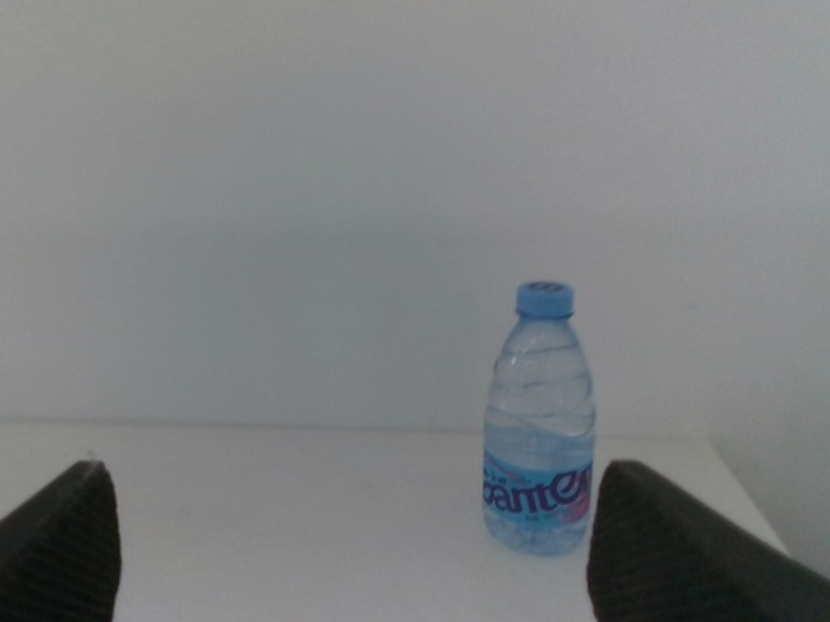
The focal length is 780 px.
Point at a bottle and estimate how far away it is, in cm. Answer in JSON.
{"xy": [540, 420], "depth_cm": 45.1}
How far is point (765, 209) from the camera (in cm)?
55.0
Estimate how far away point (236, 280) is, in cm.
61.9
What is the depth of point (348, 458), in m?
0.60
